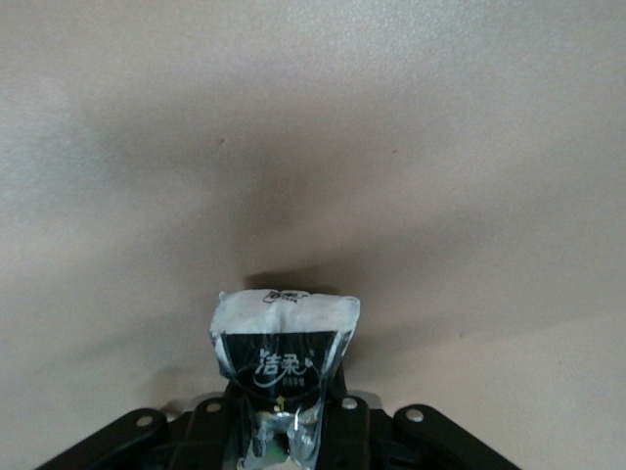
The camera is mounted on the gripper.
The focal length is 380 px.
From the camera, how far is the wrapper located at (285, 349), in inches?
Close to 4.7 inches.

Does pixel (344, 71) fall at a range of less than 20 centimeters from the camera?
yes

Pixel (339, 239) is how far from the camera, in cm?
The camera is 14.5 centimeters from pixel (339, 239).

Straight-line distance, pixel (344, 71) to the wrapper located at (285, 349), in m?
About 0.090 meters, straight-line.

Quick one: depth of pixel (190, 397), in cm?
17.8 centimeters.

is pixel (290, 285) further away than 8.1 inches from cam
no

